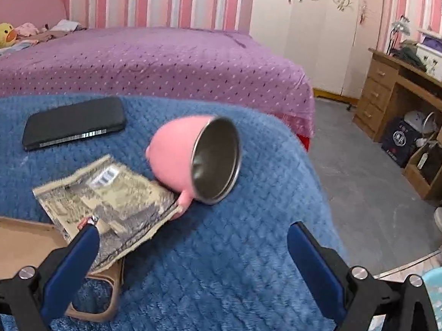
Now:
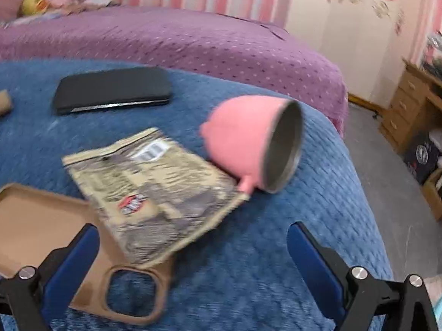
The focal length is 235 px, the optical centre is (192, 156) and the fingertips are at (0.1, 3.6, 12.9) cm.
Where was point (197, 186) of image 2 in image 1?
[141, 203]
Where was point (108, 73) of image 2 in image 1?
[69, 107]
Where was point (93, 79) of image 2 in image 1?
[55, 114]
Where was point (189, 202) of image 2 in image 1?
[133, 218]
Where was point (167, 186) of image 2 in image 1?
[116, 206]
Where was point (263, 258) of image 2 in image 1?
[203, 261]
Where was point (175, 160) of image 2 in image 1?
[124, 183]
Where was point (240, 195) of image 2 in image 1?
[177, 208]
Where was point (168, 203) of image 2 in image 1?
[116, 221]
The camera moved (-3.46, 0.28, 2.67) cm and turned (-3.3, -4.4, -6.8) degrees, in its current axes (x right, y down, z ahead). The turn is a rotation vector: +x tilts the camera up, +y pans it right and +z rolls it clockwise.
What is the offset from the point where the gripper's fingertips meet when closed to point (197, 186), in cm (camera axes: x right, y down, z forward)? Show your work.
Same point in image 1: (141, 203)
Lens distortion: small
Without the rotation = (141, 203) rotated by (3.3, 4.4, 6.8) degrees = (156, 183)
Parallax in x = 156 - 197 = -41 px
Pixels from centre = 156 - 192 = -36 px
Depth = (focal length * move right - pixels from centre * move ahead) / parallax = (235 * (-3.46) - (-36) * 2.67) / (-41) = (-813.1 - (-96.12)) / (-41) = -716.98 / (-41) = 17.5 cm
Right of the camera = (x - centre x) * depth / focal length = (197 - 192) * 17.5 / 235 = 0.4 cm
Down from the camera = (y - centre y) * depth / focal length = (186 - 156) * 17.5 / 235 = 2.2 cm
Offset = (right, down, depth) - fingertips = (0.4, 2.2, 17.5) - (0.1, 3.6, 12.9) = (0.3, -1.4, 4.6) cm
Between the fingers? no
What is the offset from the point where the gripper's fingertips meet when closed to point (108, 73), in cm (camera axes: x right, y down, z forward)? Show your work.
Same point in image 1: (69, 107)
Lens distortion: too large to triangulate
Depth: about 29.2 cm
Right of the camera: about -11.4 cm
Down from the camera: about -11.3 cm
Offset = (right, down, depth) - fingertips = (-11.4, -11.3, 29.2) - (0.1, 3.6, 12.9) = (-11.5, -14.9, 16.3) cm
Between the fingers? no
